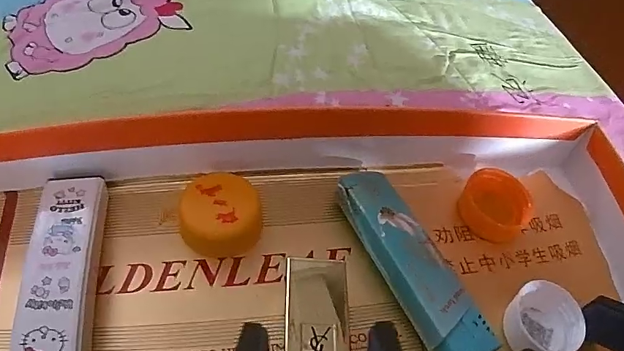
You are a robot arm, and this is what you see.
If the photo were rotated 180 degrees, would the teal lighter @ (415, 276) be to the right or left of the yellow bottle cap @ (221, 212)? Left.
From the camera's view, does putting your hand on the left side of the yellow bottle cap @ (221, 212) and pushing move the yellow bottle cap @ (221, 212) toward the teal lighter @ (415, 276)? Yes.
